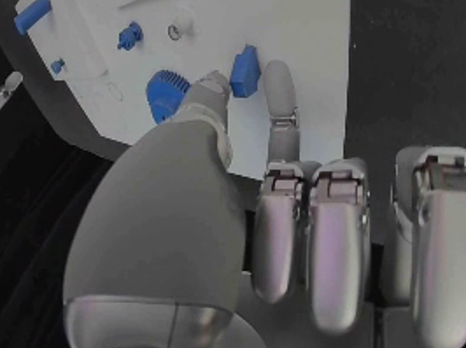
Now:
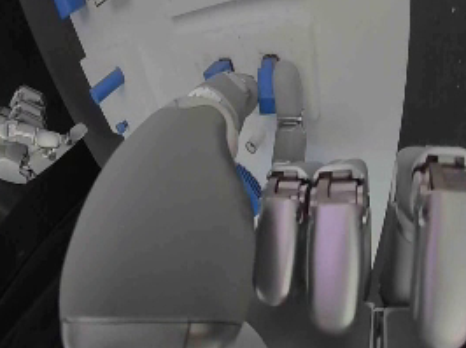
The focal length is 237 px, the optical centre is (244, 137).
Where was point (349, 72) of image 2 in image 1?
out of view
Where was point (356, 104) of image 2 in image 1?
out of view
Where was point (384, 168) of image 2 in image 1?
[337, 27]
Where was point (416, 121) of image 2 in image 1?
out of view
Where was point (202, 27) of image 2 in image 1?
out of view
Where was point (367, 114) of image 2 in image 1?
out of view
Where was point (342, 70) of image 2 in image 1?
out of view
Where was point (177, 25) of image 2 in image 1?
out of view
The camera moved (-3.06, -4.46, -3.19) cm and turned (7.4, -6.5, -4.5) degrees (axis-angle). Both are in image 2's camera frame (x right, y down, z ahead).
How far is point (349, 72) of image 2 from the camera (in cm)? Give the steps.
In image 1: out of view, so can't triangulate
Depth by eye ≈ 12.7 cm
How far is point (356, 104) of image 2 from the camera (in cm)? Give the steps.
In image 1: out of view, so can't triangulate
Depth by eye ≈ 13.4 cm
